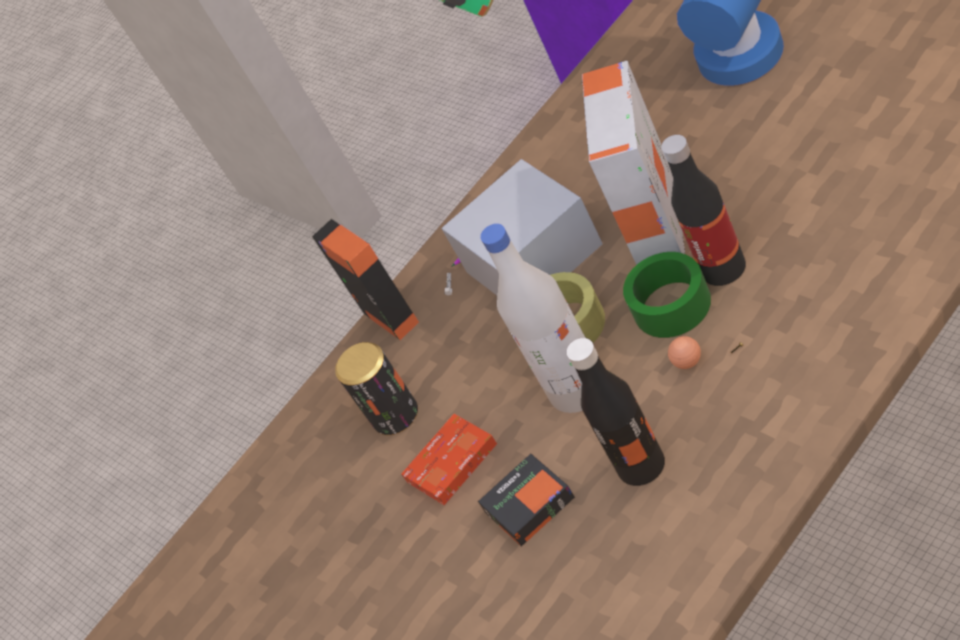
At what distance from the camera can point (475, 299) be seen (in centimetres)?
219.1

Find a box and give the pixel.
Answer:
(630, 162)

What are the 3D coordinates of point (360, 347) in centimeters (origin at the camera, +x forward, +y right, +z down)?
(203.8, -15.1, 3.5)

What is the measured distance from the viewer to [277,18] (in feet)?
14.176

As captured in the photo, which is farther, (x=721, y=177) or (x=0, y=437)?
(x=0, y=437)

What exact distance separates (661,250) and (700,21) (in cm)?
35.1

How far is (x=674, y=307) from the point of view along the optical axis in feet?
6.522

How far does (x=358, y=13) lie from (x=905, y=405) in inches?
77.41

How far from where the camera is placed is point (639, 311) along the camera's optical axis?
200.5 cm

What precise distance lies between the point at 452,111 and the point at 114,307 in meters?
0.925

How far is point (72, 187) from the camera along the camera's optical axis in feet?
13.727

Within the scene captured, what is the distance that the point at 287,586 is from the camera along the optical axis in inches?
78.79

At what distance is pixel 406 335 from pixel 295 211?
1588 mm

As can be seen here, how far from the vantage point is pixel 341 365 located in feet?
6.662

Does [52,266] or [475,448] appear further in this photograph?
[52,266]

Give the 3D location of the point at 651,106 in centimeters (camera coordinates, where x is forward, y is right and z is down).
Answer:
(230.1, 24.5, -30.5)

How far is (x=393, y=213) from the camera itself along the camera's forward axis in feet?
12.013

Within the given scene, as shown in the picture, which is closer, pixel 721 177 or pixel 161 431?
pixel 721 177
